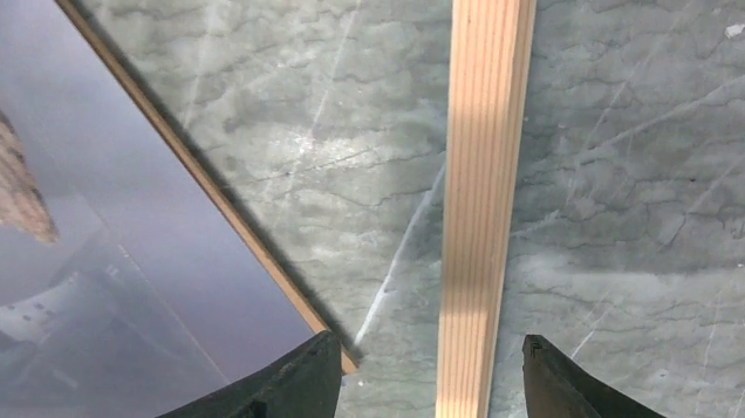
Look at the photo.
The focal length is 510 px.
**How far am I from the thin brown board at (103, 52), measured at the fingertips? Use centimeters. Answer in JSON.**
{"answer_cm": 12.6}

